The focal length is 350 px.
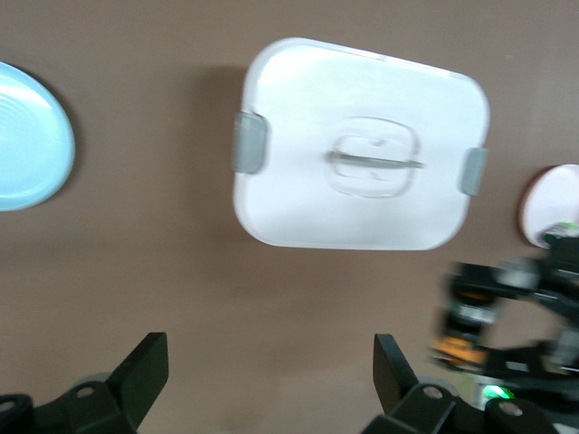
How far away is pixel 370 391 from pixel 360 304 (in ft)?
0.719

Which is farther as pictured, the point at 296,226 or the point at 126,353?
the point at 126,353

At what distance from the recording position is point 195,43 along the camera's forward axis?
479 mm

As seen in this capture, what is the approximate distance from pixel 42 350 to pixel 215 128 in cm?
42.9

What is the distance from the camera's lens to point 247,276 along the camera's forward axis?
59.4cm

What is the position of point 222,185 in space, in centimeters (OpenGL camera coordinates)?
(-10.8, 5.4, -54.2)

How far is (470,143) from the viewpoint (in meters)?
0.467

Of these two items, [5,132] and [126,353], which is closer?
[5,132]

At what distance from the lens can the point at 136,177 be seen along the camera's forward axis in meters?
0.504

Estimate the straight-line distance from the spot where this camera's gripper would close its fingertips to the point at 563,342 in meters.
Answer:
0.222

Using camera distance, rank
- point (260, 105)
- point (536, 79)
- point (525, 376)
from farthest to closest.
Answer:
point (536, 79)
point (260, 105)
point (525, 376)

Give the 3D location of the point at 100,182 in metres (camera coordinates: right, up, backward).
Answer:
(-0.270, 0.055, -0.492)

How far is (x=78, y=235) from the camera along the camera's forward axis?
1.648ft

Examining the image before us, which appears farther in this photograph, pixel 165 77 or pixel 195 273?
pixel 195 273

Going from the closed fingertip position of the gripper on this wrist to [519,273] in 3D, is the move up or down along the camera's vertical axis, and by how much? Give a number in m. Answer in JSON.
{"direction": "up", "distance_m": 0.024}

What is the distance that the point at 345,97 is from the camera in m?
0.399

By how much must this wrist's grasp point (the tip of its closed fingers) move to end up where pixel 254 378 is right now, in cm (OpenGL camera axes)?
(-6.0, -23.3, -49.1)

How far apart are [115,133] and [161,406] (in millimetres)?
469

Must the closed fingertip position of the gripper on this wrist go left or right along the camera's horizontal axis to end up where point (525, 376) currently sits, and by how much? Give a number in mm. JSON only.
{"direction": "right", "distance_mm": 182}

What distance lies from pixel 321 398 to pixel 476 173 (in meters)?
0.525

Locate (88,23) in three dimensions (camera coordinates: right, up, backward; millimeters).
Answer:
(-258, 250, -439)

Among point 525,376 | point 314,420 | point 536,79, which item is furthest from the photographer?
point 314,420

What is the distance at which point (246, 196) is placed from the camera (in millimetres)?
397

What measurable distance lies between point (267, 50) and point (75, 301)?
455 millimetres

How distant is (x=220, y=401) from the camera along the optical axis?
2.125ft

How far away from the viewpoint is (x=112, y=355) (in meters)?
0.565

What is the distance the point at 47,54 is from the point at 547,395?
24.73 inches
